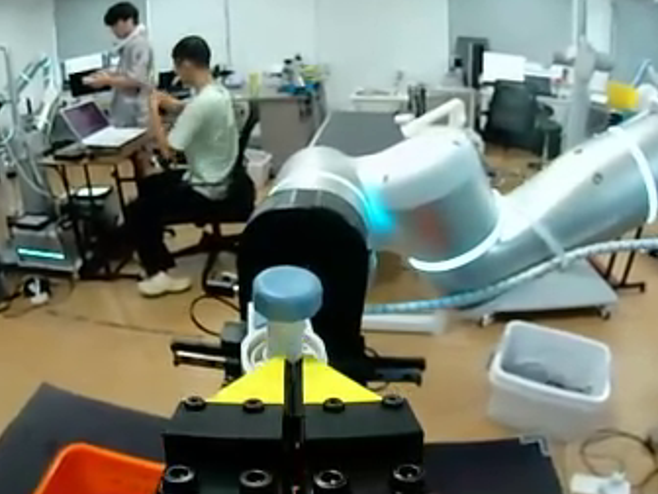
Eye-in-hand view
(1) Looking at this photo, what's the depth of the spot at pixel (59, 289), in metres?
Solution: 2.02 m
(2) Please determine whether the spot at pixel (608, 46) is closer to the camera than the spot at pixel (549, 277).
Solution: no
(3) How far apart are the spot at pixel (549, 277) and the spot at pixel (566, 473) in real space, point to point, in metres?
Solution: 1.13 m
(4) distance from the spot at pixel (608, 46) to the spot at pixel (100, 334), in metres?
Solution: 6.17 m
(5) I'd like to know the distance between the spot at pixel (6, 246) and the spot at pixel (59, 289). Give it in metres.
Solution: 0.64 m
